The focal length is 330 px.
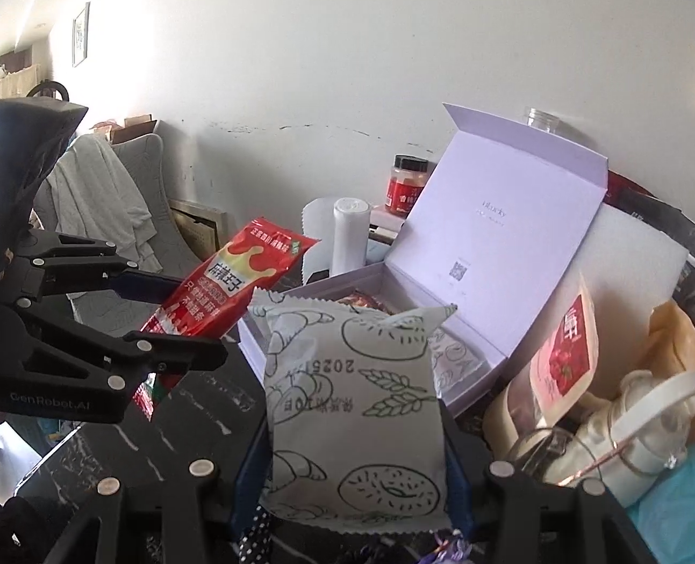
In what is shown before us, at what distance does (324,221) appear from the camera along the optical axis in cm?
45.1

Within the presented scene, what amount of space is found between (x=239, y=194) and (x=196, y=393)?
26.49 inches

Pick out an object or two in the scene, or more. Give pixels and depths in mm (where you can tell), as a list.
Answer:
- red packet [228,284]: 171 mm
- box [341,281]: 437 mm
- glass jar [542,121]

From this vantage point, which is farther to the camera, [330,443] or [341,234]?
[341,234]

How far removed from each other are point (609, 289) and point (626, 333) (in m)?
0.049

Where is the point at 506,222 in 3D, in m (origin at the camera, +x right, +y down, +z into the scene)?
(0.185, -0.074, 0.351)

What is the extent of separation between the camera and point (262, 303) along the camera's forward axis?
12.3 cm

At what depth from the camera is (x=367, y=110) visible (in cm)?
58.2

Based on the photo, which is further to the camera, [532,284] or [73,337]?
[532,284]

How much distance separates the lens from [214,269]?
0.182 metres

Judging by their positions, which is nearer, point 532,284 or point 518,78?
point 532,284

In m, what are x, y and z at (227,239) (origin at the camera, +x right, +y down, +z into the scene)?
(-0.376, -0.138, 0.984)

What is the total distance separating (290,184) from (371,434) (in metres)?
0.749

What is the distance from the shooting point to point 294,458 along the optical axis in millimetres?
80

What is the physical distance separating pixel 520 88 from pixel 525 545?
1.913 feet

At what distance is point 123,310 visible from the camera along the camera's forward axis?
76.2 cm

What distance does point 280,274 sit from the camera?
0.558ft

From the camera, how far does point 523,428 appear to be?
0.821ft
